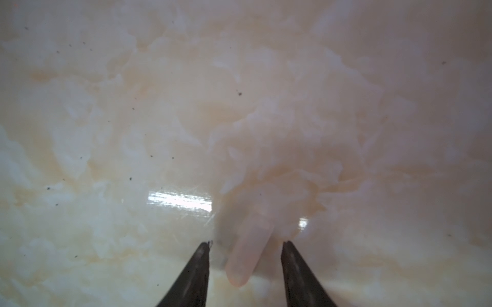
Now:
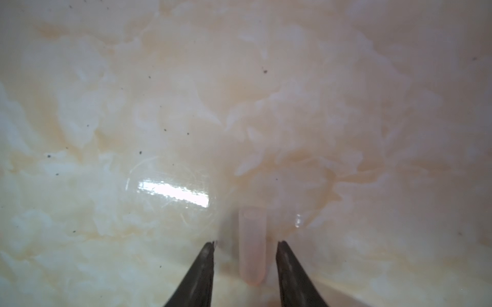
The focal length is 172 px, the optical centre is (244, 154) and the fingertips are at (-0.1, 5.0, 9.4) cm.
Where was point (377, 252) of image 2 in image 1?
[367, 258]
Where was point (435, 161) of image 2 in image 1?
[416, 165]
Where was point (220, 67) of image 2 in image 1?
[197, 94]
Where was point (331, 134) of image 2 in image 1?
[309, 147]
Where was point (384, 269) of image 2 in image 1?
[376, 274]
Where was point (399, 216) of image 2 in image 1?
[385, 221]
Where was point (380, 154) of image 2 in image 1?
[360, 163]
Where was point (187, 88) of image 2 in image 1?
[168, 116]
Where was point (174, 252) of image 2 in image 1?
[169, 270]
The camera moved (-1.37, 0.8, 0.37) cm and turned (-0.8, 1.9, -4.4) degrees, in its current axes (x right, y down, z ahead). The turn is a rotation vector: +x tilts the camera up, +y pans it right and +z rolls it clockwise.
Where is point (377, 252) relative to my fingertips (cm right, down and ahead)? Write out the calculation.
Match in image 1: (367, 258)
Lens distortion: small
Without the rotation = (367, 258) rotated by (0.8, -1.9, 4.4) degrees = (350, 261)
Disparity in x = 350 - 377 = -27 px
Pixels from centre = 350 - 244 = 106 px
Depth = (focal length * move right - pixels from centre * move ahead) / disparity = (172 * (-1.37) - 106 * 0.37) / (-27) = (-235.64 - 39.22) / (-27) = -274.86 / (-27) = 10.2 cm
Right of the camera: about 7.9 cm
Down from the camera: about 5.5 cm
Offset = (right, down, depth) - fingertips = (7.9, 5.5, 10.2) - (-0.1, 5.0, 9.4) = (8.0, 0.5, 0.8) cm
Between the fingers? no
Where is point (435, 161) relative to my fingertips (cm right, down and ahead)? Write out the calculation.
Match in image 1: (416, 165)
Lens distortion: small
Without the rotation = (416, 165) rotated by (0.8, -1.9, 4.4) degrees = (404, 175)
Disparity in x = 404 - 435 = -31 px
Pixels from centre = 404 - 244 = 160 px
Depth = (focal length * move right - pixels from centre * move ahead) / disparity = (172 * (-1.37) - 160 * 0.37) / (-31) = (-235.64 - 59.2) / (-31) = -294.84 / (-31) = 9.5 cm
Right of the camera = (x - centre x) * depth / focal length = (435 - 244) * 9.5 / 172 = 10.5 cm
Down from the camera = (y - centre y) * depth / focal length = (161 - 154) * 9.5 / 172 = 0.4 cm
Offset = (right, down, depth) - fingertips = (10.5, 0.4, 9.5) - (-0.1, 5.0, 9.4) = (10.6, -4.6, 0.1) cm
Between the fingers? no
